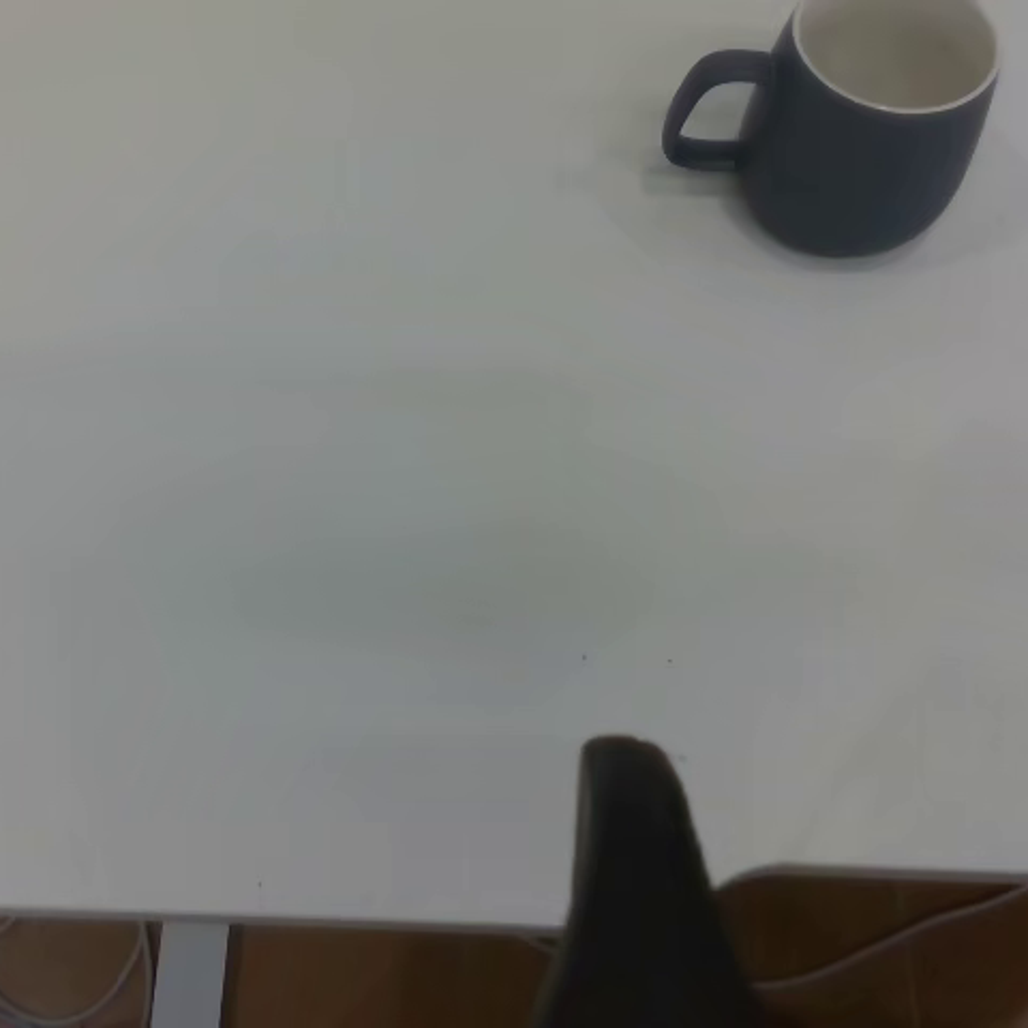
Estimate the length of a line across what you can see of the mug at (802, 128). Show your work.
True size ~ 12.6 cm
Edges: (664, 128), (981, 128)
Apparent size = 981 - 664 = 317 px
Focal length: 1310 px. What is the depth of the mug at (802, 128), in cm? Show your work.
Distance from the camera = focal length * true size / apparent size = 1310 * 12.6 / 317 = 52.1 cm
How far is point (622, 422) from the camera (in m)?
0.538
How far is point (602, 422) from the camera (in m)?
0.538
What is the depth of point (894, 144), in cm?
50.7
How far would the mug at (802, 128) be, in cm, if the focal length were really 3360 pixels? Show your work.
Distance from the camera = focal length * true size / apparent size = 3360 * 12.6 / 317 = 133.6 cm
